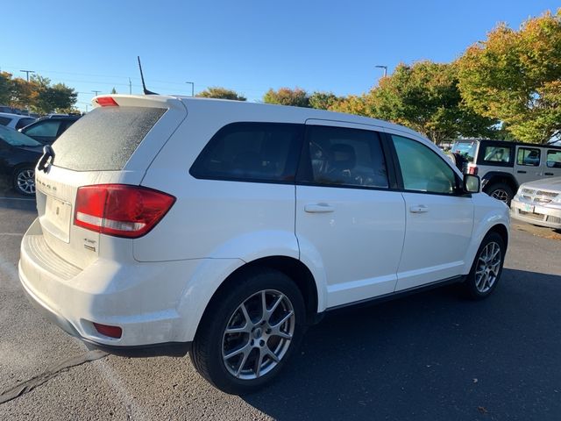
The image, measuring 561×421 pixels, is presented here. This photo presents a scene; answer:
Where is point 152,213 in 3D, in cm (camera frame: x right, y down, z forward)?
(-65, 2, 225)

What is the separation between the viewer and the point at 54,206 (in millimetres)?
2764

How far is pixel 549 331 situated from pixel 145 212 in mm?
3752

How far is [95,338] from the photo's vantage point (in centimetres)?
230

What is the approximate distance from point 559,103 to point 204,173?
552 inches

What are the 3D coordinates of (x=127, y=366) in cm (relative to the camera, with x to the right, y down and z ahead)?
(-105, 106, 303)

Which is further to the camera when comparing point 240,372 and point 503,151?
point 503,151

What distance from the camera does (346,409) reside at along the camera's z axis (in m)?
2.70

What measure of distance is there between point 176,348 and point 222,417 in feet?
1.71

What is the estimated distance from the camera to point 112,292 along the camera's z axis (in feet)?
7.26

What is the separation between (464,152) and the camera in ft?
39.7

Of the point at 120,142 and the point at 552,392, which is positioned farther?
the point at 552,392

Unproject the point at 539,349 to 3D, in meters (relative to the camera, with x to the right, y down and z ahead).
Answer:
(2.14, 1.15, 3.65)

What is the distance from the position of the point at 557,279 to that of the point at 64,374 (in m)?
5.67

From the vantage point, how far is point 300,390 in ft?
9.37

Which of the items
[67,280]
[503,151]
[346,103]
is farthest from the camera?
[346,103]

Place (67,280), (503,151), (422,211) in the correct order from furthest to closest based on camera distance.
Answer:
(503,151) → (422,211) → (67,280)

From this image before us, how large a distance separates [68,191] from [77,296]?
2.03 ft

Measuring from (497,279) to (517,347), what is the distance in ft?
4.41

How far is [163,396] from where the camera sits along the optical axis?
2719 millimetres

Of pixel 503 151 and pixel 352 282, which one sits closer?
pixel 352 282

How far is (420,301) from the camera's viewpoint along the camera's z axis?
15.2 ft

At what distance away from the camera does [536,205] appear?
8617mm
